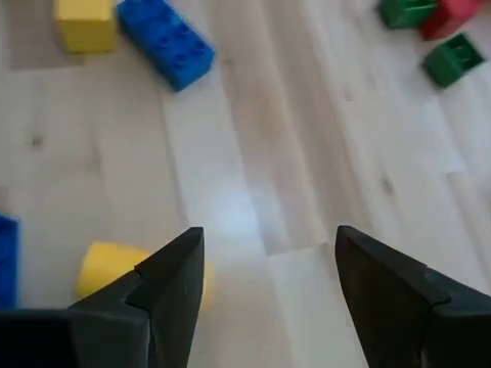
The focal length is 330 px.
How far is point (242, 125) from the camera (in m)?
0.228
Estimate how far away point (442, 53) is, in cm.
25.8
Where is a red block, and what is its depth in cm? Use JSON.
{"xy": [443, 15], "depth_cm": 26.6}
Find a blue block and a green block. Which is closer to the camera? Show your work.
Blue block: at (166, 39), depth ≈ 21.0 cm
Green block: at (454, 57), depth ≈ 26.2 cm
Depths: 21.0 < 26.2
Closer: blue block
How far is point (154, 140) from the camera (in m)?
0.212
